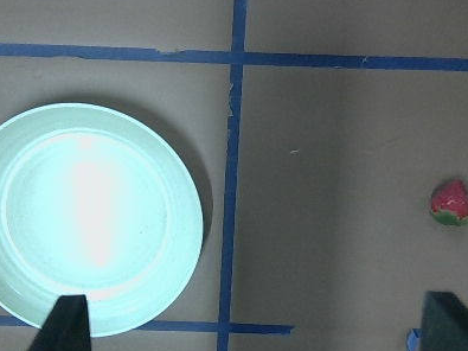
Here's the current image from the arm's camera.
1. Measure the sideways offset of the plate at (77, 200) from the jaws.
left 5.2 inches
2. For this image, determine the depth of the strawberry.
17.2 inches
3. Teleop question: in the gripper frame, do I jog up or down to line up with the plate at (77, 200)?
down
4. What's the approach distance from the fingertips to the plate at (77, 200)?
11.5 inches
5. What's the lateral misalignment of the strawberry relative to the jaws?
right 6.6 inches
